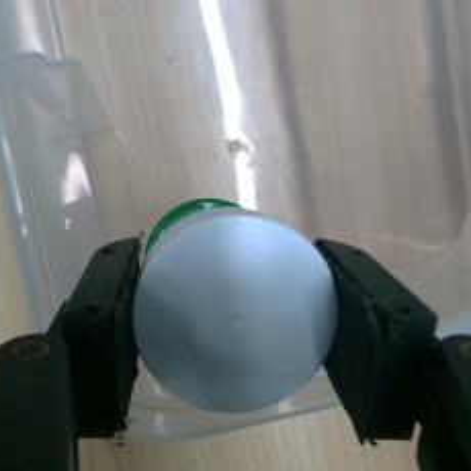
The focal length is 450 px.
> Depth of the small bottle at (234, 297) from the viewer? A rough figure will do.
Maybe 3 inches.
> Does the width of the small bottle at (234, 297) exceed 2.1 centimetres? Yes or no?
yes
